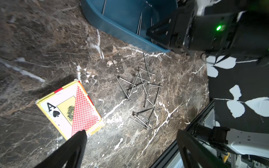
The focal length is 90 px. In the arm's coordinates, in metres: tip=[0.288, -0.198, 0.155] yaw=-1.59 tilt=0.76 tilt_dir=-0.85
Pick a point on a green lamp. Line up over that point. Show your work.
Green lamp: pixel (218, 27)
Spot straight below the gripper: (95, 106)
Error right in the picture ≈ 0.140 m
Error up in the picture ≈ 0.129 m
Picture right, in the arm's axes = (cos(yaw), sin(yaw)) = (cos(-1.59), sin(-1.59)) = (-0.019, -1.000)
Picture up, in the arm's axes = (-sin(yaw), cos(yaw)) = (1.000, -0.019)
Move = error right × picture right + error up × picture up = 0.140 × (-0.019, -1.000) + 0.129 × (1.000, -0.019) = (0.126, -0.142) m
Goal = tip + move = (0.288, -0.198) + (0.126, -0.142) = (0.414, -0.340) m
Length of the move = √(0.126² + (-0.142)²) = 0.190 m
Lined up before moving (within 0.02 m)? 0.190 ≥ 0.02, so no
